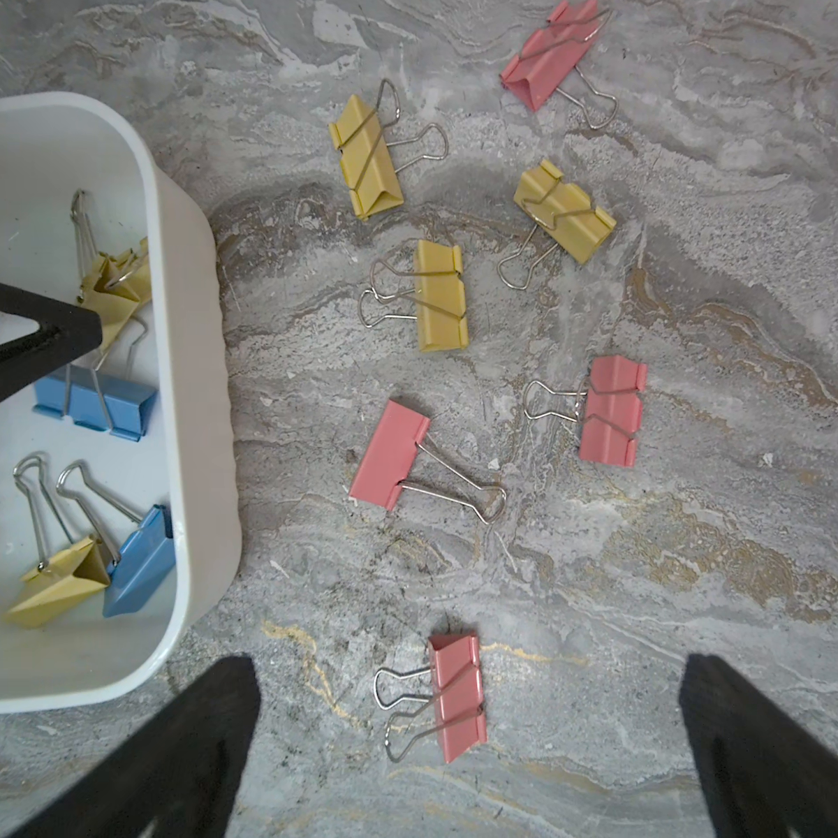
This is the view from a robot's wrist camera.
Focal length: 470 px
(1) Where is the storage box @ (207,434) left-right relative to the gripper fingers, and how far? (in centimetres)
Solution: 12.9 centimetres left or so.
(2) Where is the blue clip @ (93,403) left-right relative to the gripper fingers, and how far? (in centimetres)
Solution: 20.5 centimetres left or so.
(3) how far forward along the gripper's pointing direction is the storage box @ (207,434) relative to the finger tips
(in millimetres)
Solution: 135 millimetres from the fingertips.
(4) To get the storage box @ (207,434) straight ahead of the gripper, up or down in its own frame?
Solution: You'd move down.
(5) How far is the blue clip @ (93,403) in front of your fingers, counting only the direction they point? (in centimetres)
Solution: About 16.2 centimetres along the axis.
